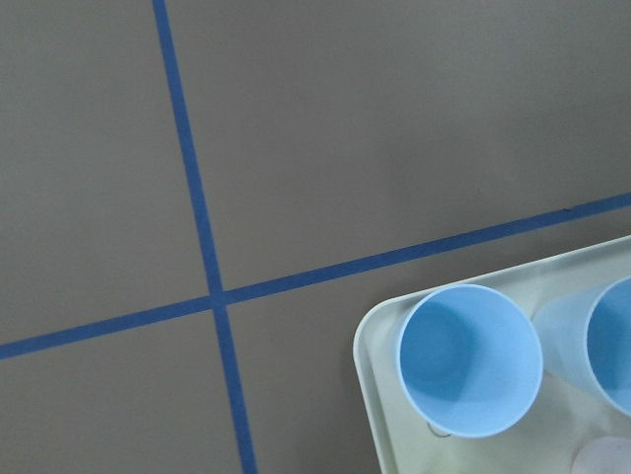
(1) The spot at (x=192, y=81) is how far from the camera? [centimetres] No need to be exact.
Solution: Looks like 35 centimetres.
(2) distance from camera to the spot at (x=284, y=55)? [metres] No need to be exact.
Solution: Its depth is about 0.36 metres.
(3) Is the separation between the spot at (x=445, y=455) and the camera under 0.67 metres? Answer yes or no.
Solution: yes
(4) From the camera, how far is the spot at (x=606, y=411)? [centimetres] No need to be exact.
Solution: Roughly 32 centimetres from the viewpoint.
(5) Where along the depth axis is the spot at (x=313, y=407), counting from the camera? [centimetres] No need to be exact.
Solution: That's 31 centimetres.
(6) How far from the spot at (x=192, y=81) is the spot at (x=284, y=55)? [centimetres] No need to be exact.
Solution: Best guess: 7 centimetres.
